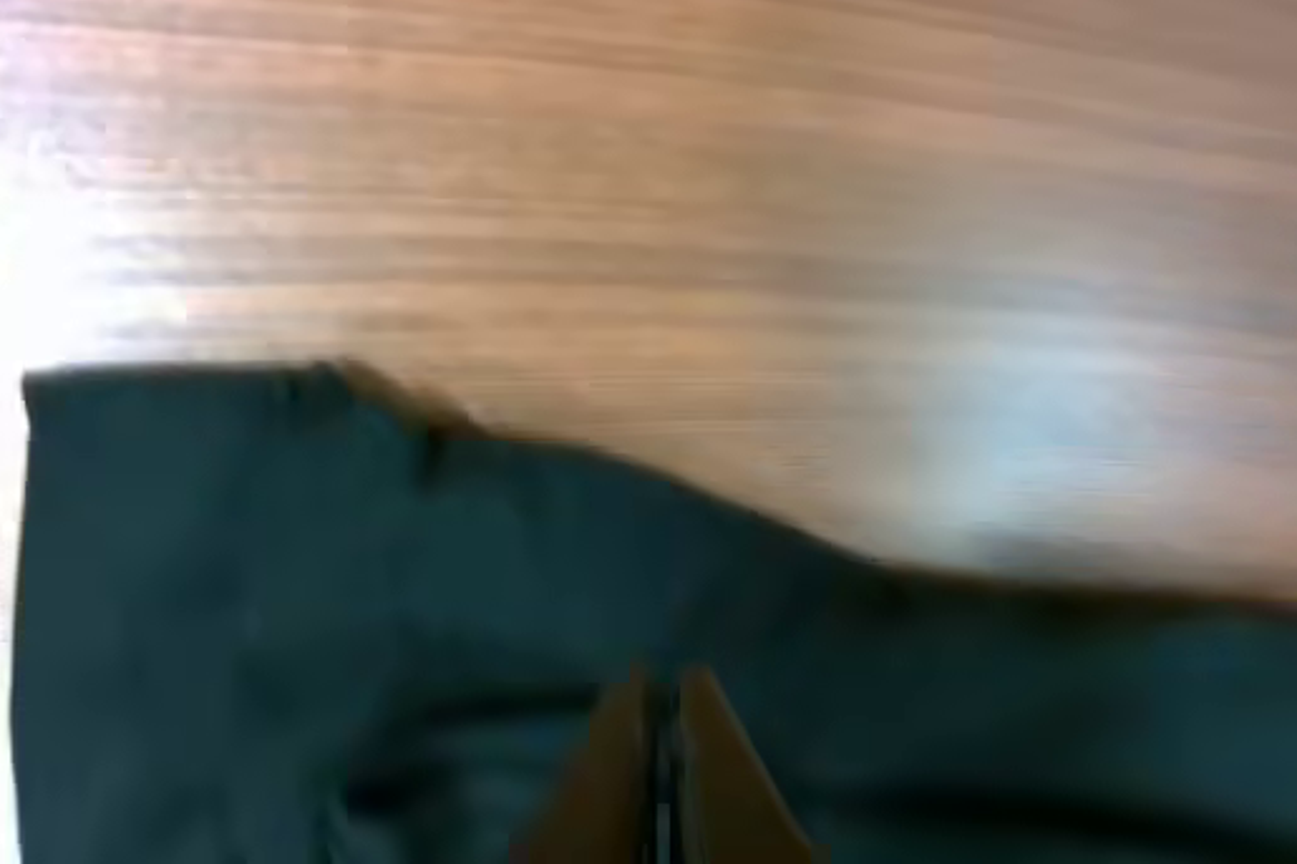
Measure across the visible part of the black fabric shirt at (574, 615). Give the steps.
True size ≈ 43.0 cm
Edge pixels: (18, 615), (1280, 615)
Size in the image = 1280 - 18 = 1262 px
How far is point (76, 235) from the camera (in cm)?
20.6
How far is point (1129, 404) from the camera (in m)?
0.29
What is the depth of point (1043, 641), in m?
0.31
